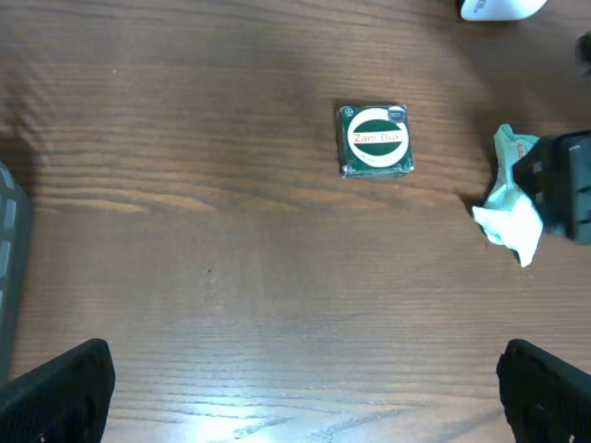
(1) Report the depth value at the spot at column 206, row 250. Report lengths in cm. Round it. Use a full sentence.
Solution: Seen from the camera, the spot at column 206, row 250 lies at a depth of 36 cm.
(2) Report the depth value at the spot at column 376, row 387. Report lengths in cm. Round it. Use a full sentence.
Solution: Seen from the camera, the spot at column 376, row 387 lies at a depth of 35 cm.
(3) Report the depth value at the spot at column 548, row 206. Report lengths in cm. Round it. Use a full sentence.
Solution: Seen from the camera, the spot at column 548, row 206 lies at a depth of 26 cm.
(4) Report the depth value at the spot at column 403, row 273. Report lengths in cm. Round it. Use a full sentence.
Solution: Seen from the camera, the spot at column 403, row 273 lies at a depth of 37 cm.
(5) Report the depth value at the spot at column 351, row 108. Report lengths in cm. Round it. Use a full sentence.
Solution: Seen from the camera, the spot at column 351, row 108 lies at a depth of 36 cm.
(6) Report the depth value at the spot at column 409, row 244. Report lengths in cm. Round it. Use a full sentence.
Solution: Seen from the camera, the spot at column 409, row 244 lies at a depth of 37 cm.
